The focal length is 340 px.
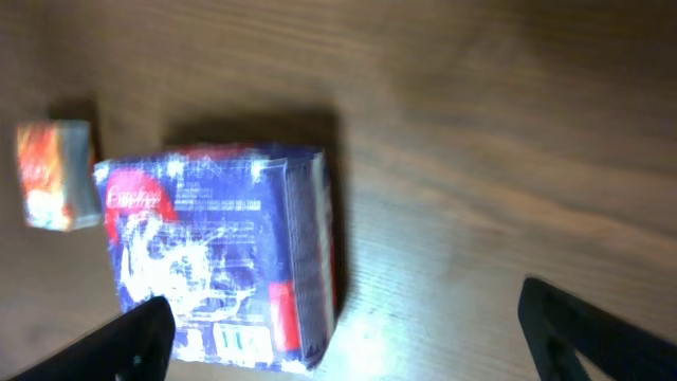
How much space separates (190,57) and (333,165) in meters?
0.12

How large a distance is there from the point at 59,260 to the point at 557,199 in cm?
38.2

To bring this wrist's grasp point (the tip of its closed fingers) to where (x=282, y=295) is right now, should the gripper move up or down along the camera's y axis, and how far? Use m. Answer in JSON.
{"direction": "down", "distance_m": 0.019}

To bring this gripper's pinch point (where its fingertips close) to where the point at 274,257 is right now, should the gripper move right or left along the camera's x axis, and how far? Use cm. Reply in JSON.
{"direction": "left", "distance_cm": 3.0}

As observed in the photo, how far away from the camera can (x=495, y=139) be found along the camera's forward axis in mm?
185

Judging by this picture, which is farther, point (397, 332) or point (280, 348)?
point (397, 332)

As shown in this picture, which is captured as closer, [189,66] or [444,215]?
[444,215]

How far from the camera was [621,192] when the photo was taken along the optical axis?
0.17 m

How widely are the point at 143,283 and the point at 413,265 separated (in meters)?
0.16

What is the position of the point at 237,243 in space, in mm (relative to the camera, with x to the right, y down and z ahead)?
(-49, 28, 174)

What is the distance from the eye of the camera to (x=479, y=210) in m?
0.19

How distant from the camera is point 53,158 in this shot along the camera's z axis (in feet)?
0.76

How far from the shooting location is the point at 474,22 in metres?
0.18

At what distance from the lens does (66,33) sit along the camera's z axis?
0.824ft

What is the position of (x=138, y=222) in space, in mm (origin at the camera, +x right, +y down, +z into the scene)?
(-107, 18, 186)

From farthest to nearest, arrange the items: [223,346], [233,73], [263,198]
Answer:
[233,73] → [223,346] → [263,198]

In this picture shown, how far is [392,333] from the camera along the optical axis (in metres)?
0.22

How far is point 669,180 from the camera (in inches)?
6.54

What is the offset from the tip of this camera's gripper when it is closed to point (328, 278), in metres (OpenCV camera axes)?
(-0.004, 0.018, 0.107)

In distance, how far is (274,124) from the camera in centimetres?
21.8

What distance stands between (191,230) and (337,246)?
0.291ft

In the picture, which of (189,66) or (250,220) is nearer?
(250,220)

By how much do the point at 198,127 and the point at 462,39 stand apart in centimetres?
17.4

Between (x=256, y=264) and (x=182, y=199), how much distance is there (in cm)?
5.1

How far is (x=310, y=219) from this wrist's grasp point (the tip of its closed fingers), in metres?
0.09

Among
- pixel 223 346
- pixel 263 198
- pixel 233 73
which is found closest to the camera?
pixel 263 198

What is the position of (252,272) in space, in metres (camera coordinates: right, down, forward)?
(-0.042, 0.042, 0.175)
